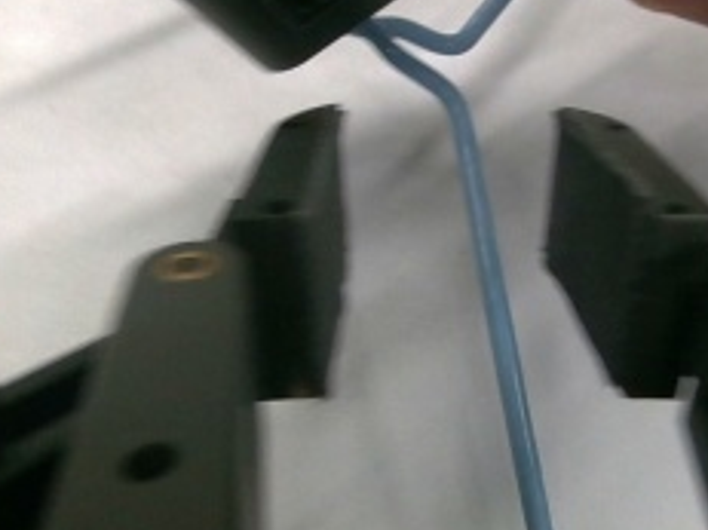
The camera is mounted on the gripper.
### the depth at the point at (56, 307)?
It's about 14.7 cm away.

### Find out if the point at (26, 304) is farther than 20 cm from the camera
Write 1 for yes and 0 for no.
0

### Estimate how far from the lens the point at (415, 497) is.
Estimated at 14.0 cm.

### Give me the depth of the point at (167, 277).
It's about 7.9 cm away.

